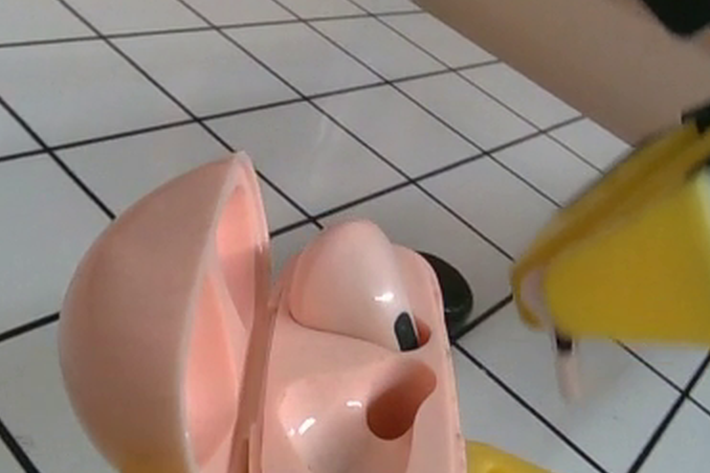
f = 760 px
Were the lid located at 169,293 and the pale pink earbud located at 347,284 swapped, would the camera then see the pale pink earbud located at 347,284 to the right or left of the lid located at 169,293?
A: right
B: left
B
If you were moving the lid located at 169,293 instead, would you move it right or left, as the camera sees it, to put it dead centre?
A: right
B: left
A
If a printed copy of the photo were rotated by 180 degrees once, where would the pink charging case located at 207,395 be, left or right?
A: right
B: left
A
